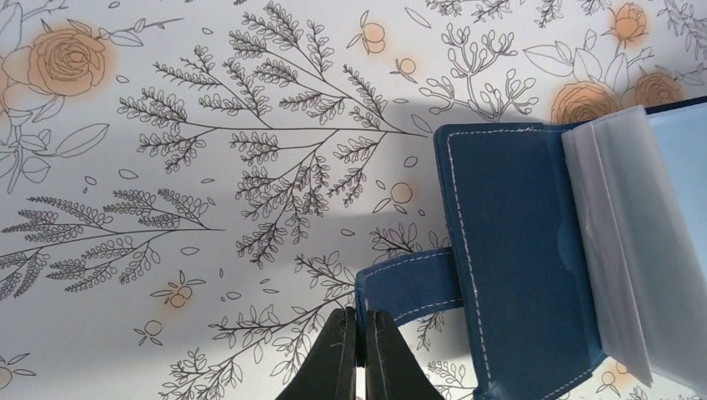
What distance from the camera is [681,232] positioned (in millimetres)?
116

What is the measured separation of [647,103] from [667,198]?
80 millimetres

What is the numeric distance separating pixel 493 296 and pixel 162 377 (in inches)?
4.88

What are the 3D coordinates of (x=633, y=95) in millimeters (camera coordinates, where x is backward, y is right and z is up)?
(-171, 133, 50)

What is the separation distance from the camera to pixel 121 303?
13.2 cm

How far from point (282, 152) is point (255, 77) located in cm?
3.2

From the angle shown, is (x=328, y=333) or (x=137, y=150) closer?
(x=328, y=333)

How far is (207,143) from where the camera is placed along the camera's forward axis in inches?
5.54

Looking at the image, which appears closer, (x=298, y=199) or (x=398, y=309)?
(x=398, y=309)

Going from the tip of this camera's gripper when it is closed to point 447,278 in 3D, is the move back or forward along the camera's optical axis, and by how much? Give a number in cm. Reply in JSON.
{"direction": "forward", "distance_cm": 3.7}

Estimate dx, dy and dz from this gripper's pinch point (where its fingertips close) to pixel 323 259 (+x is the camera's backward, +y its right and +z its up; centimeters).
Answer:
(-4.9, -1.5, 1.0)

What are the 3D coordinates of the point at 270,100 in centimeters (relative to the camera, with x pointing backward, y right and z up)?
(-14.6, -3.4, 4.0)

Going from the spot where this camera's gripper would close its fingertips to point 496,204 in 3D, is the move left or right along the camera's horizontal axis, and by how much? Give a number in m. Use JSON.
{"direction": "right", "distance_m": 0.050}

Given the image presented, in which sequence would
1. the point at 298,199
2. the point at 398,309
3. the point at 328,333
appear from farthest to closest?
1. the point at 298,199
2. the point at 398,309
3. the point at 328,333

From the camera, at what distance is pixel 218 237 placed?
139 mm

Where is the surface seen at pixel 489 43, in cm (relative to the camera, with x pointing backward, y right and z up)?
(-16.2, 6.1, 7.0)

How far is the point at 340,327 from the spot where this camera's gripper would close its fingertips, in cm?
1.7

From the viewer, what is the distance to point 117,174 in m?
0.135

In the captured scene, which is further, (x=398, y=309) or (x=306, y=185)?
(x=306, y=185)

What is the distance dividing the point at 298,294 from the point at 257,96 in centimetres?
8.1

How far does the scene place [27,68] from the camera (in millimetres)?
133

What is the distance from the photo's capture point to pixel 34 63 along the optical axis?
0.134 meters

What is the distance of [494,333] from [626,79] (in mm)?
140

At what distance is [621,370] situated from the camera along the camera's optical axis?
0.158 meters

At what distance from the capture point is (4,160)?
13.0 cm

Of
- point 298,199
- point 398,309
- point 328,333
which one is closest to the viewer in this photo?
point 328,333

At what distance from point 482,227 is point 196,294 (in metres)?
0.108
